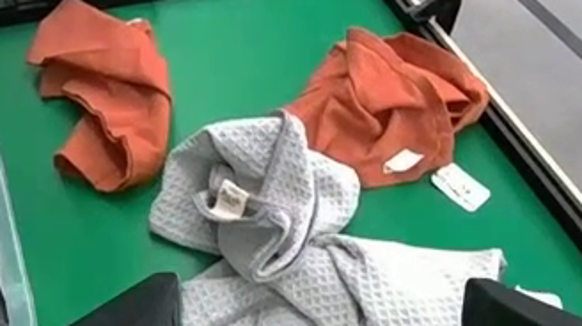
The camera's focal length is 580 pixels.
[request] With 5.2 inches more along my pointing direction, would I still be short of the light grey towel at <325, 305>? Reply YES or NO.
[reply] YES
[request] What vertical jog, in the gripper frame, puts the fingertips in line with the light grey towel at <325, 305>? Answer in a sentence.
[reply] To bring the jaws onto the light grey towel at <325, 305> vertically in the wrist view, the gripper should travel 6.6 inches down.
